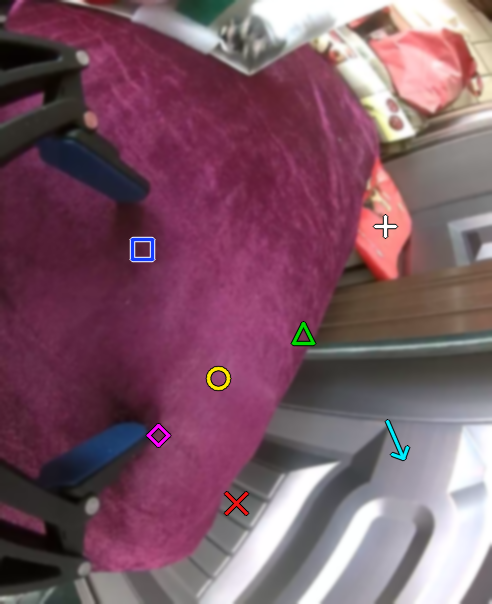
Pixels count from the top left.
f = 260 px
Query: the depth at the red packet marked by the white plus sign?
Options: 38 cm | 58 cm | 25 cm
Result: 58 cm
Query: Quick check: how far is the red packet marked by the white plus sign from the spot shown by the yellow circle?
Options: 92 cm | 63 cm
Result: 63 cm
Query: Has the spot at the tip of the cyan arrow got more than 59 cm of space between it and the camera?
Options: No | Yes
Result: No
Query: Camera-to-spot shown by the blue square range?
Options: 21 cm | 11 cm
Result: 11 cm
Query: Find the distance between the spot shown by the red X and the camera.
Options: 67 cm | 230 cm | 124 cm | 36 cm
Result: 36 cm
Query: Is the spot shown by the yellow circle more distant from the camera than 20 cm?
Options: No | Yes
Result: No
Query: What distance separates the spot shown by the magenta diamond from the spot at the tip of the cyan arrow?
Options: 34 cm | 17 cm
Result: 34 cm
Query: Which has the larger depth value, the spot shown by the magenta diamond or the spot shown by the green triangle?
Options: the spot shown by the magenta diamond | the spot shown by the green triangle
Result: the spot shown by the green triangle
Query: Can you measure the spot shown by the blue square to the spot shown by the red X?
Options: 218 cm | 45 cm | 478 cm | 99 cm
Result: 45 cm
